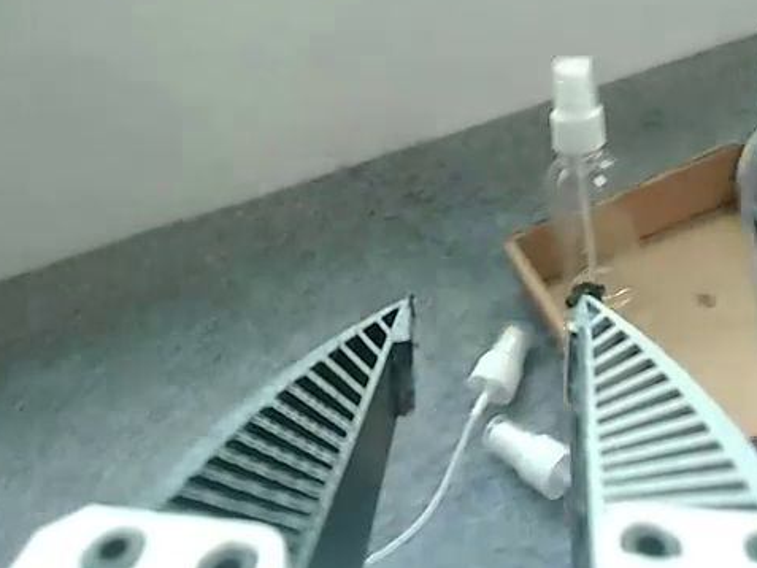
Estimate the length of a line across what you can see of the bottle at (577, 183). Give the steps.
Real size ≈ 3.0 cm
Edge pixels: (547, 189), (610, 178)
Apparent size = √((610 − 547)² + (189 − 178)²) = 64 px
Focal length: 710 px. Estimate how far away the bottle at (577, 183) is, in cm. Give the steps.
Depth = focal length × real size / apparent size = 710 × 3.0 / 64 = 33.3 cm
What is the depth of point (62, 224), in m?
0.542
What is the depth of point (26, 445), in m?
0.418
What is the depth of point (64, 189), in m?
0.525
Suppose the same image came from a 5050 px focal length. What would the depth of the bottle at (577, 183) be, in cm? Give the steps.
Depth = focal length × real size / apparent size = 5050 × 3.0 / 64 = 236.7 cm
